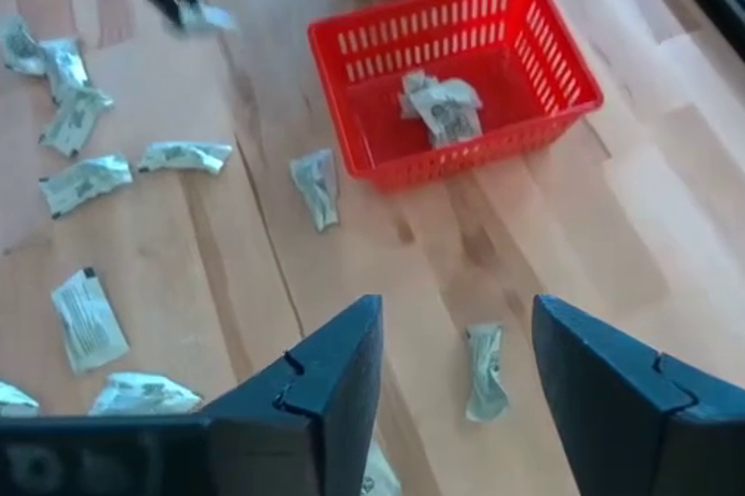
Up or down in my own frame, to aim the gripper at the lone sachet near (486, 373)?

down

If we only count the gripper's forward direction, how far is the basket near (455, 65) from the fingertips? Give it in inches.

10.7 in

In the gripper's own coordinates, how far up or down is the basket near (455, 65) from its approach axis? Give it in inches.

up: 2.0 in

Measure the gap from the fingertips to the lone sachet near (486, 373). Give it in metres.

0.176 m

